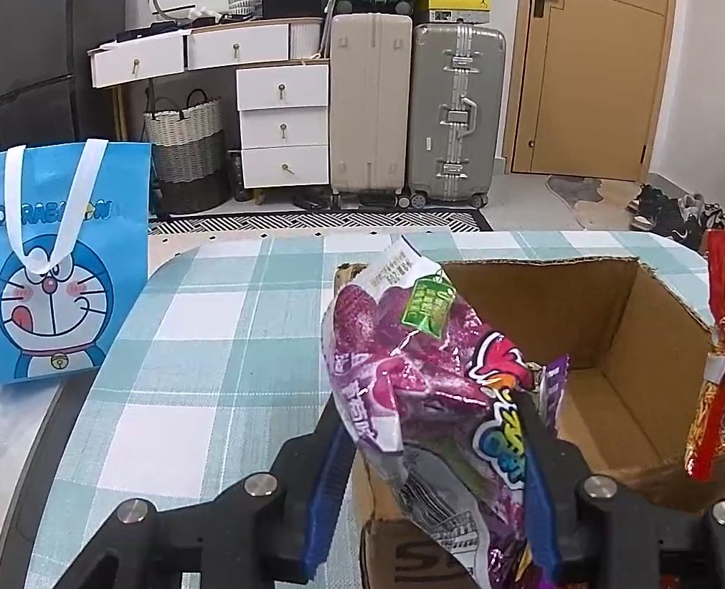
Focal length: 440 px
Q1. How far away does pixel (176,381) sit from the point where this was shot (feet)? Just the number.
A1. 1.4

Q2. Give me the range from the camera to pixel (271,244). Report lengths in feet. Just the number.
A2. 2.3

Q3. Need the closer of pixel (497,45) and pixel (514,68) to the camera.
A3. pixel (497,45)

Q4. How far is pixel (271,244) away from pixel (539,101) (feet)? Just the number.
A4. 8.9

Q5. Guess how far pixel (610,22) is from the lens. Report lengths in feet. Just the number.
A5. 7.5

Q6. Tell me the distance from the viewpoint to pixel (361,27). Report lengths in feet. Just the number.
A6. 6.8

Q7. Estimate depth: pixel (539,101). Report lengths in feet. Just the number.
A7. 8.8

Q8. How far would I have to move to get from pixel (610,22) to pixel (176,381) in a straight line (feet)? Just the number.
A8. 10.8

